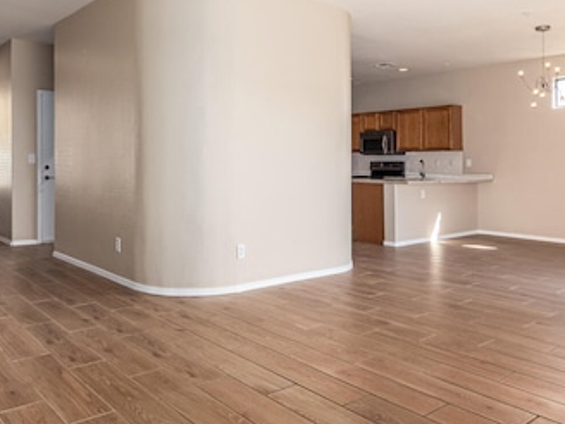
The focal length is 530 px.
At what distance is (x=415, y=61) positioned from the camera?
8.18 meters

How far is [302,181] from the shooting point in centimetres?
524

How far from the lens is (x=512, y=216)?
861cm

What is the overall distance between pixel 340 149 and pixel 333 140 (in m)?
0.15

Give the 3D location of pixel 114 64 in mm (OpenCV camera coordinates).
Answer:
(-1608, -1414, 4963)

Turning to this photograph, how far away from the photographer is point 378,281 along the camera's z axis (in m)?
5.24

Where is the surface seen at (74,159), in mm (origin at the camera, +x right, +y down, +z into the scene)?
(-2289, -587, 5790)

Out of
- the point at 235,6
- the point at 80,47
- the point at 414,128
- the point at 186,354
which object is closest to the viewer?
the point at 186,354

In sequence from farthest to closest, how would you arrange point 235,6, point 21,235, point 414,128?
point 414,128 > point 21,235 > point 235,6

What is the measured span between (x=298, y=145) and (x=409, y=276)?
1.73 meters

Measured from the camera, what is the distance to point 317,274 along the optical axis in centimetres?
539

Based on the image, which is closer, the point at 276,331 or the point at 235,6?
the point at 276,331

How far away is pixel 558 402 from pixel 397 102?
787 cm

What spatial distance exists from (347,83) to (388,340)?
9.94ft

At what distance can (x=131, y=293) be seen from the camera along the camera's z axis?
15.4 feet

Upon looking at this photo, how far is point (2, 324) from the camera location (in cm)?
374

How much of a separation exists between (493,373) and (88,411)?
6.86 ft

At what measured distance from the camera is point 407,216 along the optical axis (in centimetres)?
767

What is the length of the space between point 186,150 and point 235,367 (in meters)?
2.11

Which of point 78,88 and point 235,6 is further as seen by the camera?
point 78,88

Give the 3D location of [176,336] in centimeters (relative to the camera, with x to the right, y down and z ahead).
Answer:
(-69, 80, 355)

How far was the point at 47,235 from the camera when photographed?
733 centimetres

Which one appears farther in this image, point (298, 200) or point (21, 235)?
point (21, 235)
